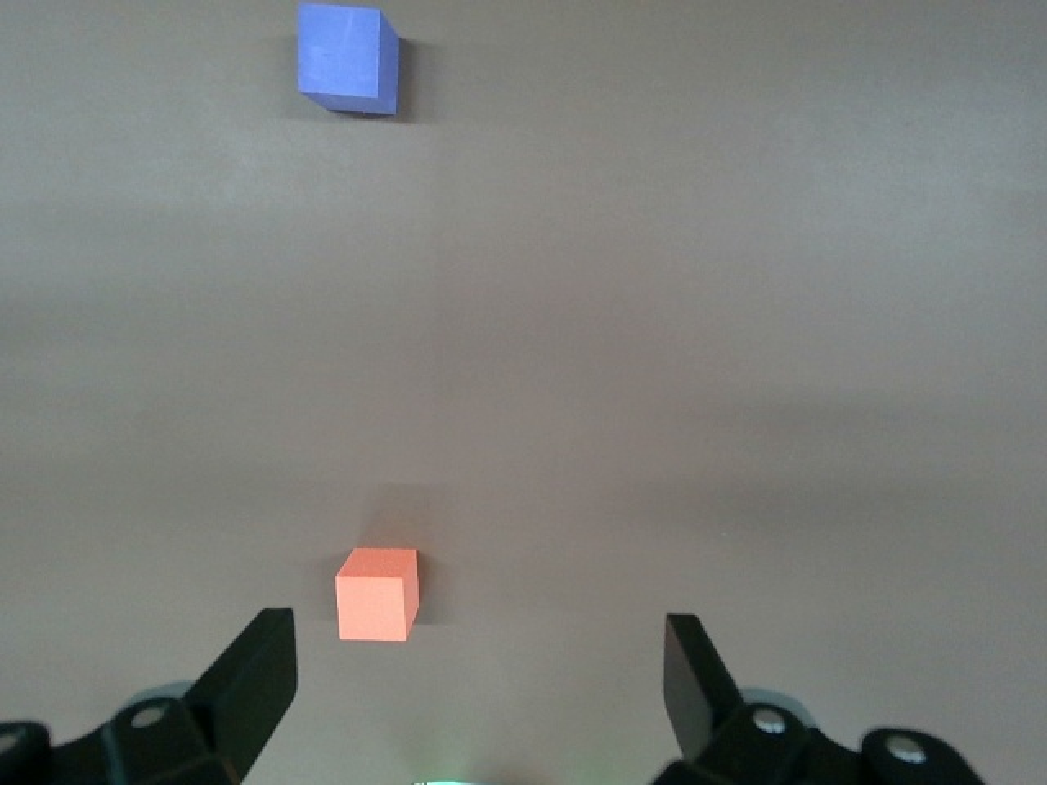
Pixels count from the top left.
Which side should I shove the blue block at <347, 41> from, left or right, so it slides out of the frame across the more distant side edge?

Left.

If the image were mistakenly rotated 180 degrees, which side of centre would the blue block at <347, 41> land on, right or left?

Right.

